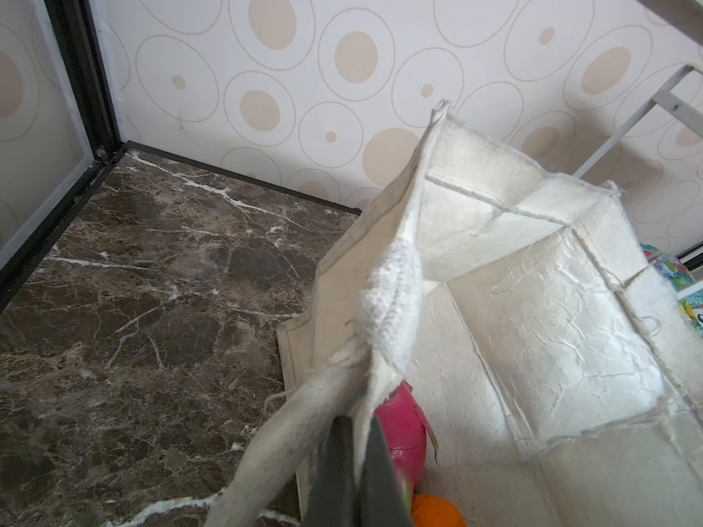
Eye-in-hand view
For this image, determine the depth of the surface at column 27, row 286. About 11.6 inches from the camera.
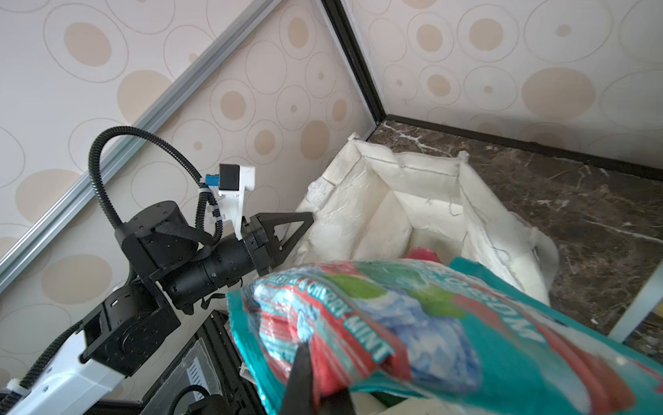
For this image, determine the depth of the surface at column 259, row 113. About 25.0 inches from the camera.
